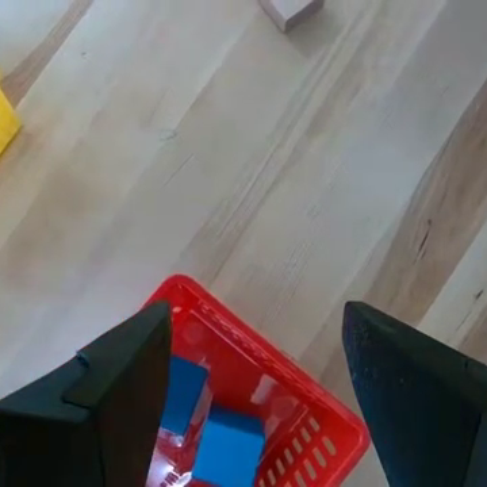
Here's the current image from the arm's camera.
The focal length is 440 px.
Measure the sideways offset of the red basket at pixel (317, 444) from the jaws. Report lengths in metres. It's 0.035 metres to the right.
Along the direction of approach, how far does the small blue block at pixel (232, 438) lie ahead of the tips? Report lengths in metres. 0.074 metres along the approach axis.
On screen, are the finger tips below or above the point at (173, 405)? The finger tips appear above the point at (173, 405) in the 2D image.
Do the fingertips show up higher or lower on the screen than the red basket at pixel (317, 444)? In the picture, the fingertips appear higher than the red basket at pixel (317, 444).
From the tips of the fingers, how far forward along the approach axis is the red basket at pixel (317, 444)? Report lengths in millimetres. Roughly 72 millimetres ahead of the tips.
